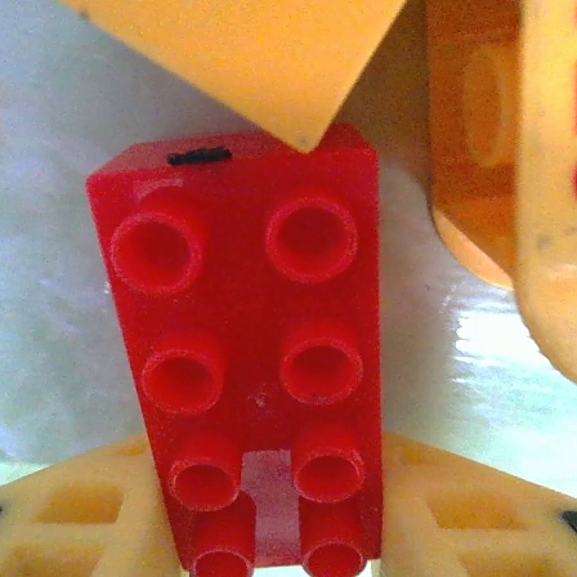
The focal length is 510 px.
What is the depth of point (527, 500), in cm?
6.5
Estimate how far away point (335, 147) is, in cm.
5.3
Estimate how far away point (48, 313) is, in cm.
8.6
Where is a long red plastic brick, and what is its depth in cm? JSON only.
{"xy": [241, 245], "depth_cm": 5.5}
